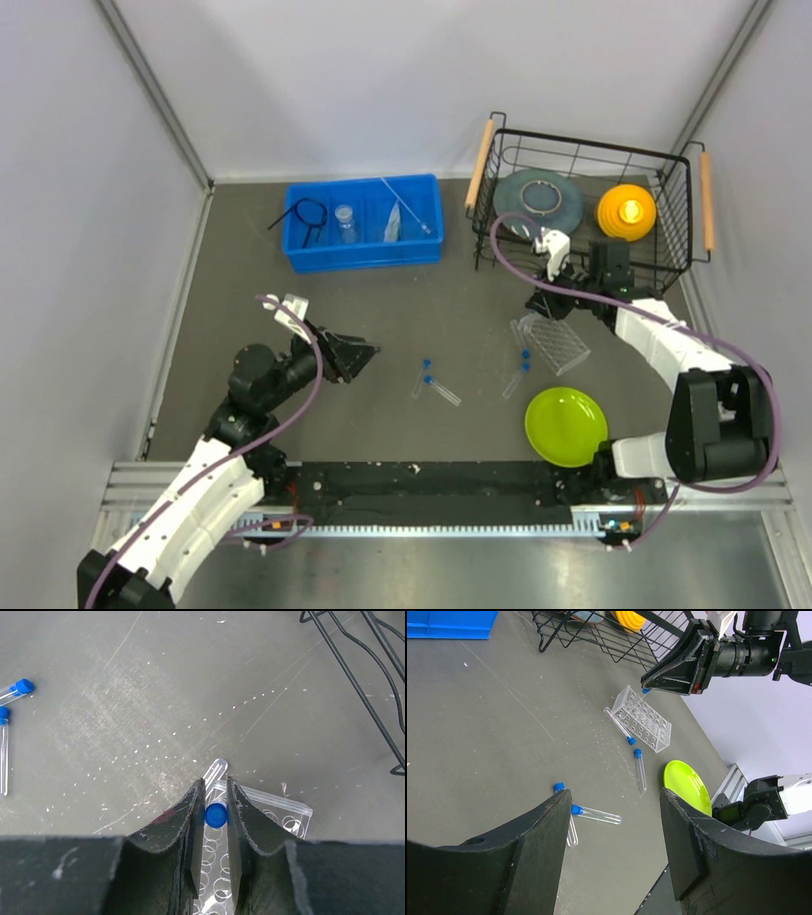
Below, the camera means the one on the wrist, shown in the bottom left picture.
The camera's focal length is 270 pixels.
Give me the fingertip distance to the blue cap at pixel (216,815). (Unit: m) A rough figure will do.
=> It measures 0.02 m.
